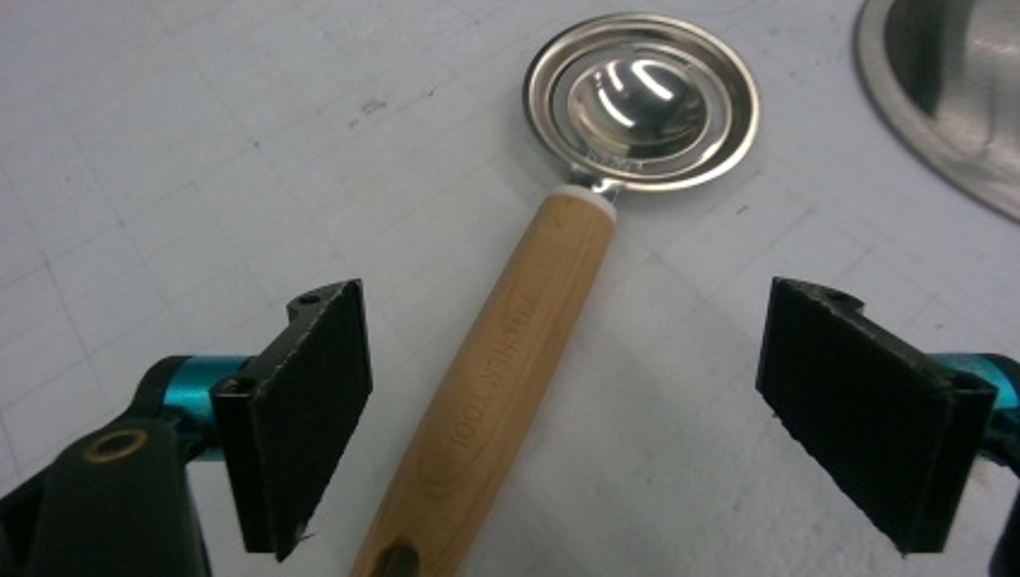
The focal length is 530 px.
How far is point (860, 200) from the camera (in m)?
0.157
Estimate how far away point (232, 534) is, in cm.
11.4
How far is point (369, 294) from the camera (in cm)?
15.0
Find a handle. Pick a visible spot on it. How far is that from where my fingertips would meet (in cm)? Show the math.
Where the fingertips would meet: at (550, 318), depth ≈ 11.2 cm
Handle: at (477, 421), depth ≈ 11.6 cm
Forward = object depth - fingertip depth = 11.6 - 11.2 = 0.4 cm
Right of the fingertips ≈ -1.6 cm
Down from the fingertips ≈ 2.3 cm
Straight-line distance = √(forward² + right² + down²) = √(0.4² + (-1.6)² + 2.3²) = 2.8 cm
